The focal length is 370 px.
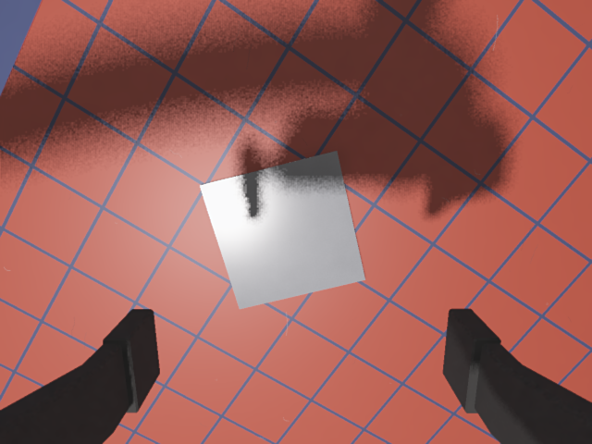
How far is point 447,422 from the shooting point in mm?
287

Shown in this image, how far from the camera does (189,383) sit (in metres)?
0.277

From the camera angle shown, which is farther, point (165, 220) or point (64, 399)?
point (165, 220)

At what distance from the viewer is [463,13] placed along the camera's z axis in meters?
0.215

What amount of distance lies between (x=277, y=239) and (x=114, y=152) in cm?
11.6

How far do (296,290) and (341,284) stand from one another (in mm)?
31

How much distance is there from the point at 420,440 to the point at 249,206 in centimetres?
22.6

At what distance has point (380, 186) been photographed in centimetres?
24.0

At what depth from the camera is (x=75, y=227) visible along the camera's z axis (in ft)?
0.809

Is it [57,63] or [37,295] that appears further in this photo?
[37,295]

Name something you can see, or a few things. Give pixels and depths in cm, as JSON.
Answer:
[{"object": "tile", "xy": [285, 229], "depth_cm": 24.5}]

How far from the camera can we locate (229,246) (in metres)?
0.248

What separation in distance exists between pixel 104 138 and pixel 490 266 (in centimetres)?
26.6

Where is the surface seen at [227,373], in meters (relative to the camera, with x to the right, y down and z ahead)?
(-0.051, 0.111, 0.275)

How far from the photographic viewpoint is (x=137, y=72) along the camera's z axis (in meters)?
0.223

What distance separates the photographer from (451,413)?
28.5 centimetres

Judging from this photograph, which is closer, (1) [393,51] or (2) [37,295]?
(1) [393,51]

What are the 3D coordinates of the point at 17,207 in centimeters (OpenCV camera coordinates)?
(-18.1, -0.9, 24.3)
